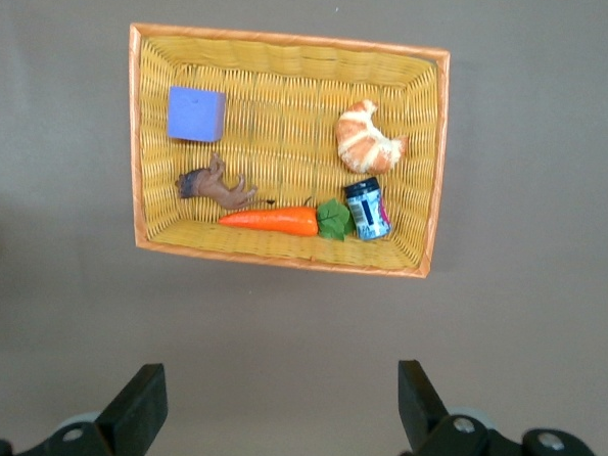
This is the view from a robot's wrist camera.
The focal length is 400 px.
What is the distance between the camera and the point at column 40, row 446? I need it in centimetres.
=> roughly 10.4 centimetres
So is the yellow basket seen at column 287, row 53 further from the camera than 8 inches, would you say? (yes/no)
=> yes
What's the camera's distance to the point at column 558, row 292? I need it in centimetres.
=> roughly 56.8 centimetres
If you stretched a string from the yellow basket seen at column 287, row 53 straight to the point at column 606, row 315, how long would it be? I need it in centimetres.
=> roughly 58.5 centimetres
